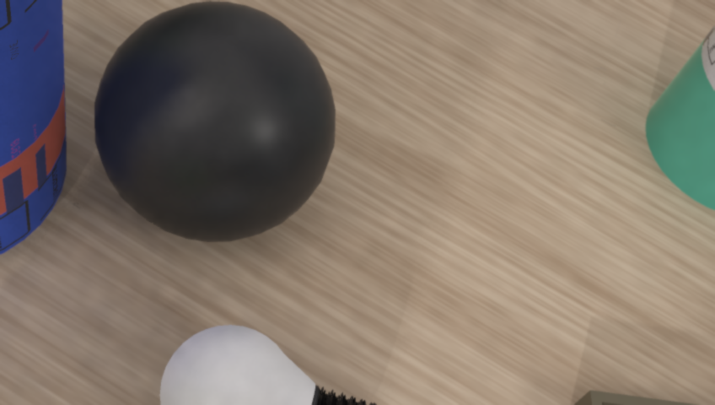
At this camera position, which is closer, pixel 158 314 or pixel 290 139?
pixel 290 139

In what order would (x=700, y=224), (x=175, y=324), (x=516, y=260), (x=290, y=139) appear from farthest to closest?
(x=700, y=224) > (x=516, y=260) > (x=175, y=324) > (x=290, y=139)

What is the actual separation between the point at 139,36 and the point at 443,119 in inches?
4.87

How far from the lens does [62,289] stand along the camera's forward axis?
10.01 inches

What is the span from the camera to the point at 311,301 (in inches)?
10.67

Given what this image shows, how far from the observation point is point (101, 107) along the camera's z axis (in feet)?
0.78

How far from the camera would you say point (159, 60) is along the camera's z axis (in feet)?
0.75

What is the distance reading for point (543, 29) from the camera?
0.36m

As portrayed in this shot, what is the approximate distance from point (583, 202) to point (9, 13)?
203 millimetres

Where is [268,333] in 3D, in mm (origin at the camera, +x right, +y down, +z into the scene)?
(-25, 37, 262)

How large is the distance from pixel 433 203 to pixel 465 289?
0.03 m

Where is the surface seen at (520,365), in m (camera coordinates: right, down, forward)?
(0.049, 0.049, 0.276)

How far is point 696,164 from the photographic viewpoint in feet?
1.06

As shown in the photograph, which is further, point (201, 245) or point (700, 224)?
point (700, 224)

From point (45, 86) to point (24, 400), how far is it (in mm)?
81

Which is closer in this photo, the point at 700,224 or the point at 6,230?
the point at 6,230

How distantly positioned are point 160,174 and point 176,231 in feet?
0.07

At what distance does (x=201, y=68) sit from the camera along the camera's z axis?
22.6 cm

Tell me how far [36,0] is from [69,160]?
0.302ft

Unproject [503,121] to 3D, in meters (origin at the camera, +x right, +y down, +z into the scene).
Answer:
(0.053, -0.029, 0.331)

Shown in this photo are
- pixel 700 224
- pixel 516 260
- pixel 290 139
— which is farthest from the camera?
pixel 700 224

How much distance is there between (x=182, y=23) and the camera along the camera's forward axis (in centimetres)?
23.4

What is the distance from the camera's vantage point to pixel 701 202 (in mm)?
331
